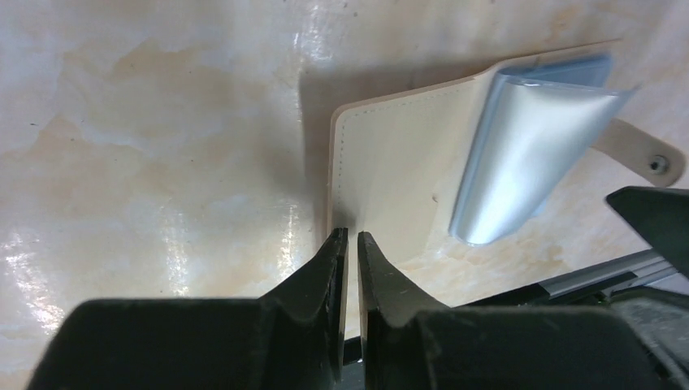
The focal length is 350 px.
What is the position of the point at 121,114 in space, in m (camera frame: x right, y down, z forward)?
(-0.065, -0.023, 0.099)

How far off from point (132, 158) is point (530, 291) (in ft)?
1.17

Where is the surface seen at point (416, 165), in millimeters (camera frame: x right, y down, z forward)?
(29, -13, 154)

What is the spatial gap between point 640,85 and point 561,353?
0.24m

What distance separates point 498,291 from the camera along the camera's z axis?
0.987ft

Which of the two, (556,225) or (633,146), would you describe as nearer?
(633,146)

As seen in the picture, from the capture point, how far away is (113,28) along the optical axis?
87mm

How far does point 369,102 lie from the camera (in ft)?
0.41

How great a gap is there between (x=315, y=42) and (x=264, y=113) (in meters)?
0.03

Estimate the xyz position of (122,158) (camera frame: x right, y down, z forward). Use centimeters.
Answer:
(-7.0, -1.1, 10.7)

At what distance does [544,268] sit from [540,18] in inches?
9.61

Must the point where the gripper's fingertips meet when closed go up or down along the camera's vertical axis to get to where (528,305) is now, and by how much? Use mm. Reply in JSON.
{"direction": "down", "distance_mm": 90}

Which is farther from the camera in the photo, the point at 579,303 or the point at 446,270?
the point at 579,303

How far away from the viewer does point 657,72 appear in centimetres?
19.9

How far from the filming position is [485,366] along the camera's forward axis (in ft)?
0.10

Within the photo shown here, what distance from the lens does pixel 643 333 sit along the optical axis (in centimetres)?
12.1

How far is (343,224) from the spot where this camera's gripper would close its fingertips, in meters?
0.008

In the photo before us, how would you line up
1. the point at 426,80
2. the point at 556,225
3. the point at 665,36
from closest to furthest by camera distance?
the point at 426,80 < the point at 665,36 < the point at 556,225

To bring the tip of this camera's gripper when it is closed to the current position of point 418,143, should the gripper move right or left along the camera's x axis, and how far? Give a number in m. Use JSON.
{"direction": "right", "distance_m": 0.029}

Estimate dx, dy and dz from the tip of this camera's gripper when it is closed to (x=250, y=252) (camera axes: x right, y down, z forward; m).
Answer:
(-0.043, 0.006, 0.004)

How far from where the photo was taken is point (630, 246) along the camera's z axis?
1.267ft

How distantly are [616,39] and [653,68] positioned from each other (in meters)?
0.05

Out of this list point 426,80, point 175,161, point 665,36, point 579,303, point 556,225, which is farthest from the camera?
point 579,303

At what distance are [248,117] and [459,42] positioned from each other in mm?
83

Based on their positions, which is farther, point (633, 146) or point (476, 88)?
point (633, 146)

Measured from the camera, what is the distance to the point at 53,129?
0.09 m

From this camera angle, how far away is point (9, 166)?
0.10 metres
